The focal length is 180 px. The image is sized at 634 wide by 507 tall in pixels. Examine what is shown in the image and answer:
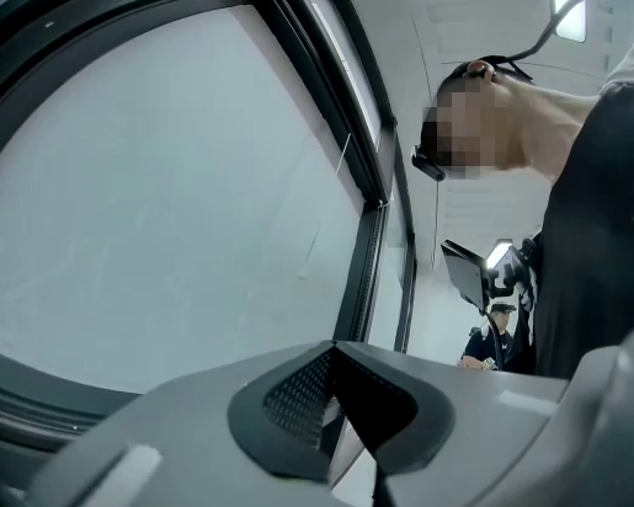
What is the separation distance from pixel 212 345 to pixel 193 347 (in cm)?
3.3

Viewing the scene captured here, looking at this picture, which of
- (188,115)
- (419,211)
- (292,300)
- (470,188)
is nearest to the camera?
(188,115)

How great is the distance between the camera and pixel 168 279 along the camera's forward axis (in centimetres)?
22.6

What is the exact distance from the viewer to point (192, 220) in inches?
9.97

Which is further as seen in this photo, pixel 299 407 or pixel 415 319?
pixel 415 319

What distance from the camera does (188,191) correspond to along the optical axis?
0.800 ft

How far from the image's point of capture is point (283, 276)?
0.420m

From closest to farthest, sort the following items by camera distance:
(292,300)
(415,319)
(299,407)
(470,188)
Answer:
(299,407) < (292,300) < (470,188) < (415,319)

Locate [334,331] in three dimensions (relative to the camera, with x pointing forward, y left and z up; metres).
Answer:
(0.595, -0.056, -0.265)

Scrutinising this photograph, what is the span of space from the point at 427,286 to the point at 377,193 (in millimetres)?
2867

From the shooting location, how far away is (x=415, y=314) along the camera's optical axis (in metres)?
2.733

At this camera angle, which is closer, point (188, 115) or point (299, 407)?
point (299, 407)

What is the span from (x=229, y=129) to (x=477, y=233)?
3037 mm

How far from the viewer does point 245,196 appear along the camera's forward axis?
1.084 ft

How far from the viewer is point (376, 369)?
0.071 m

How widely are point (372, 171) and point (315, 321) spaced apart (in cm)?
55.3

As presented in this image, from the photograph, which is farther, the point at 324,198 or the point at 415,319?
the point at 415,319

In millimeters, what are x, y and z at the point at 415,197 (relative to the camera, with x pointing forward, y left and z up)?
(1934, -1133, 660)

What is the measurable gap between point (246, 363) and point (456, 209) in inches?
102.50

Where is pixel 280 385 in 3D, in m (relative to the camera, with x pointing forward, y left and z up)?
(0.064, 0.015, -0.052)

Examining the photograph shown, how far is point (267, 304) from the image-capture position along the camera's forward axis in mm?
383

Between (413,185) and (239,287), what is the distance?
6.693 feet

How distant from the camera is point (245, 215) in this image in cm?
33.3
